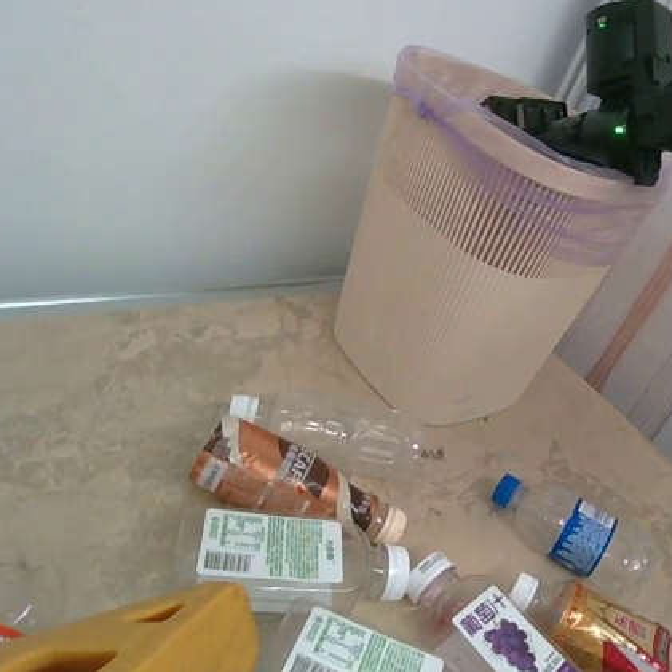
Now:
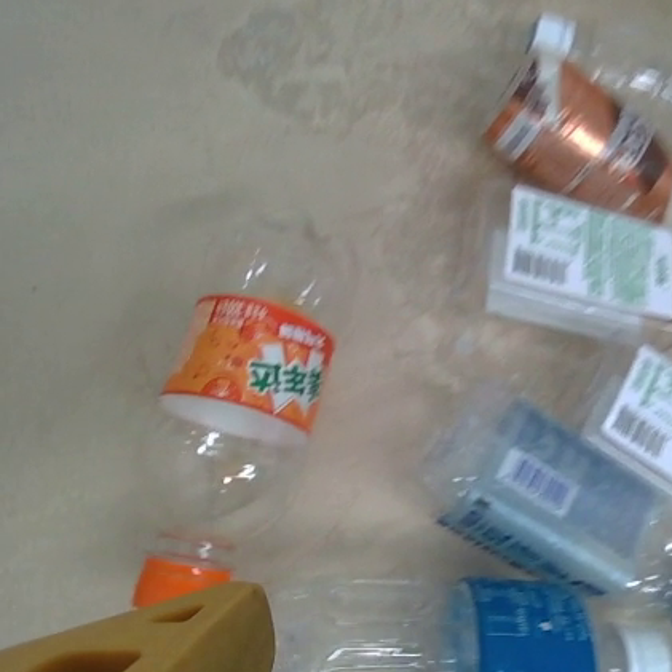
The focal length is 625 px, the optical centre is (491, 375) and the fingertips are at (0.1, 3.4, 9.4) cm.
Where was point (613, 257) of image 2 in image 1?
[290, 546]
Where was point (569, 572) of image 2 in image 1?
out of view
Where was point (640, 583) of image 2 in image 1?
out of view
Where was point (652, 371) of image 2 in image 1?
[323, 624]
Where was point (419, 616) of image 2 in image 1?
out of view
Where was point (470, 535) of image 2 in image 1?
out of view
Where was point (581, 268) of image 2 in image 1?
[264, 558]
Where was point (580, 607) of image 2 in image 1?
out of view
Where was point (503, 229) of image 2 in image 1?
[198, 539]
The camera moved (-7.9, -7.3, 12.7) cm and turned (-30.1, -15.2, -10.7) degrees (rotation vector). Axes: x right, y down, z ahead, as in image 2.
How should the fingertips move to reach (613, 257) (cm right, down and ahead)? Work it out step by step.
Match in image 1: (290, 546)
Lens distortion: small
Without the rotation = (290, 546) rotated by (30.1, 15.2, 10.7) degrees = (468, 186)
Shift in x = 468 − 613 = -145 px
Pixels from centre = 468 − 491 = -23 px
Depth = (focal length × move right − pixels from centre × move ahead) / shift = (625 × (-7.9) − (-23) × 12.7) / (-145) = (-4937.5 − (-292.1)) / (-145) = -4645.4 / (-145) = 32.0 cm
Right of the camera = (x − centre x) × depth / focal length = (613 − 491) × 32.0 / 625 = 6.2 cm
Down from the camera = (y − centre y) × depth / focal length = (257 − 375) × 32.0 / 625 = -6.0 cm
From the fingertips = (right, down, depth) − fingertips = (6.2, -6.0, 32.0) − (0.1, 3.4, 9.4) = (6.1, -9.4, 22.6) cm
Between the fingers? no
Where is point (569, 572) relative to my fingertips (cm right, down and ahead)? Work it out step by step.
Match in image 1: out of view, so can't triangulate
Depth ≈ 25.2 cm
Right of the camera = (x − centre x) × depth / focal length = (569 − 491) × 25.2 / 625 = 3.1 cm
Down from the camera = (y − centre y) × depth / focal length = (572 − 375) × 25.2 / 625 = 7.9 cm
From the fingertips = (right, down, depth) − fingertips = (3.1, 7.9, 25.2) − (0.1, 3.4, 9.4) = (3.0, 4.5, 15.8) cm
Between the fingers? no
